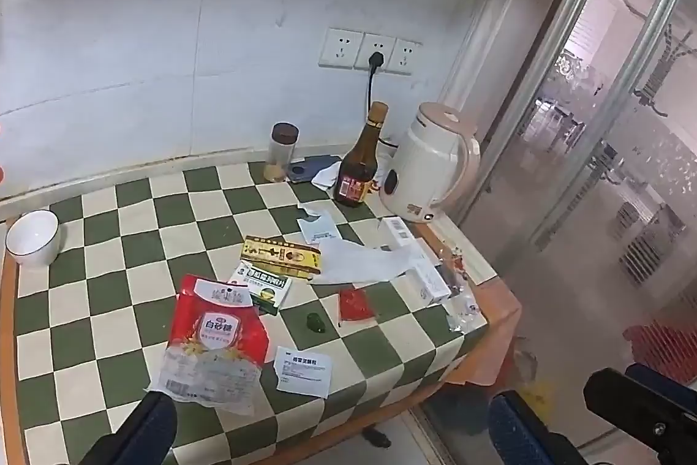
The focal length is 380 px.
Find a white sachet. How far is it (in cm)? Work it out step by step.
Position in the image: (305, 371)
Opposite edges: (274, 367), (331, 377)
Apparent size = √((331 − 274)² + (377 − 367)²) = 58 px
Actual size ≈ 8.5 cm
Depth = focal length × actual size / apparent size = 380 × 8.5 / 58 = 55.7 cm
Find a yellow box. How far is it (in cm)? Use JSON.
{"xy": [282, 255], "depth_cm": 65.6}
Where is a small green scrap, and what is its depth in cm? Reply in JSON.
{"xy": [315, 322], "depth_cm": 59.3}
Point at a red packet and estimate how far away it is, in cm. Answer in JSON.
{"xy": [355, 306], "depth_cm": 63.5}
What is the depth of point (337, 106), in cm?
81.5
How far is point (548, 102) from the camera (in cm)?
65.6
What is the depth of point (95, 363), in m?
0.450
